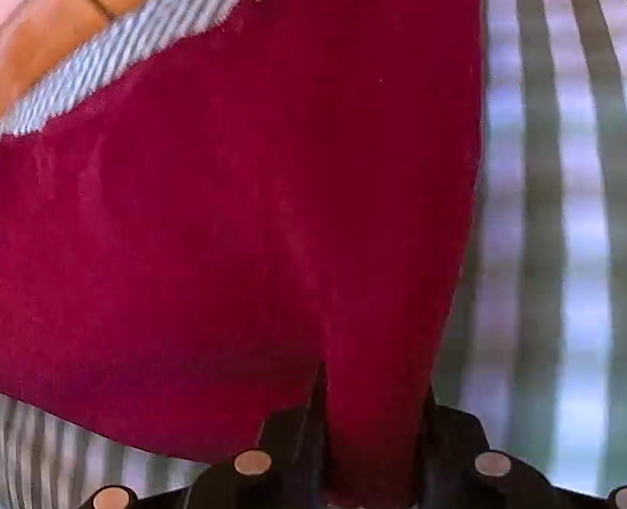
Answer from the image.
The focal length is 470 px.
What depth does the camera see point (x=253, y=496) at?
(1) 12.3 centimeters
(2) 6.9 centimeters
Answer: (2) 6.9 centimeters
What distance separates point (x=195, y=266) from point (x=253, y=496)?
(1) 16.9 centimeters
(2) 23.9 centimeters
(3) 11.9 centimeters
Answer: (3) 11.9 centimeters
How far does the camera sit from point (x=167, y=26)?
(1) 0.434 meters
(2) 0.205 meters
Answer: (1) 0.434 meters
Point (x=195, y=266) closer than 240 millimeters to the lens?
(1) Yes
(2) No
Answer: (1) Yes
